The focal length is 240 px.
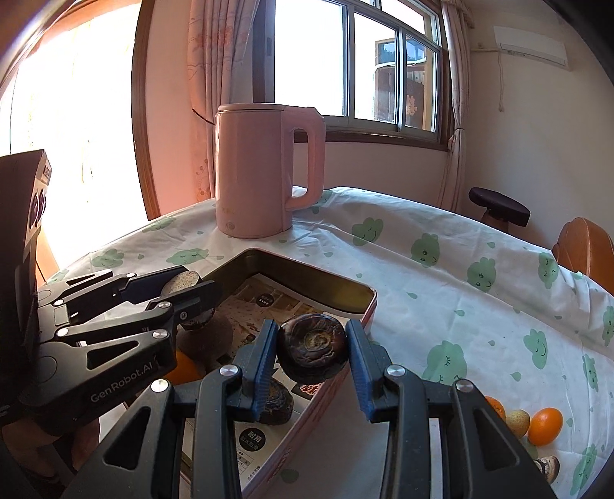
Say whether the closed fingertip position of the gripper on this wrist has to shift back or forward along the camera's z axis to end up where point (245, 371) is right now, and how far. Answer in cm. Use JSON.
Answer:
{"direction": "back", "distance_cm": 5.1}

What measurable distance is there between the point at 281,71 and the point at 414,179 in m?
1.32

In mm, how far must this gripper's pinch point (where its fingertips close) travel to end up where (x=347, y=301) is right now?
103

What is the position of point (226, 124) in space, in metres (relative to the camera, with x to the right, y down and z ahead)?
(-0.124, -0.208, 0.291)

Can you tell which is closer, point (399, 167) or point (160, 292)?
point (160, 292)

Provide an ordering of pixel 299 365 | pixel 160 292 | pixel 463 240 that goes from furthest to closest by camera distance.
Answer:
pixel 463 240, pixel 160 292, pixel 299 365

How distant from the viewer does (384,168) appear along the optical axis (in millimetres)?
1484

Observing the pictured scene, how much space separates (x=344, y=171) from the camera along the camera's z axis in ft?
4.36

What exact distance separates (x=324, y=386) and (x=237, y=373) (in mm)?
70

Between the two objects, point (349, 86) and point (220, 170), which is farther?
point (349, 86)

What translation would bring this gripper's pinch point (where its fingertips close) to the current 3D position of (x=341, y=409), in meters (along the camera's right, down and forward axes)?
(0.023, 0.073, 0.023)

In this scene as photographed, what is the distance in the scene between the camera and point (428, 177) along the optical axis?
70.25 inches

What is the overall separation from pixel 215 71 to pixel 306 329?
100.0 cm

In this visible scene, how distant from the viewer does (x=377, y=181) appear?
4.930 feet

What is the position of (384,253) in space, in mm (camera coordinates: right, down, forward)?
(108, -15, 327)

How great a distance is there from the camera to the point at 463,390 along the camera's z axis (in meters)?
0.06

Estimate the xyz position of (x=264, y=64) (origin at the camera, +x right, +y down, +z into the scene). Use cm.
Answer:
(-21.0, -92.4, 78.3)

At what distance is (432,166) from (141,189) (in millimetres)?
2128

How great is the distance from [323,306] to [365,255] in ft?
0.40

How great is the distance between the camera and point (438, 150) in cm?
170.4

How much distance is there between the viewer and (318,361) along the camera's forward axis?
10.2 cm

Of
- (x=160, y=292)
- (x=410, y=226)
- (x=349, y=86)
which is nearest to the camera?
(x=160, y=292)

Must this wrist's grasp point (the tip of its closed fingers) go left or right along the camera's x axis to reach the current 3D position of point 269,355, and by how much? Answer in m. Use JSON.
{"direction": "left", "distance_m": 0.018}

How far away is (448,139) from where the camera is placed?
5.569ft

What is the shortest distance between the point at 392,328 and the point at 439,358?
57mm

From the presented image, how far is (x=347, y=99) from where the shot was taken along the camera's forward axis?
116.3 cm

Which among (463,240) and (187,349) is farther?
(463,240)
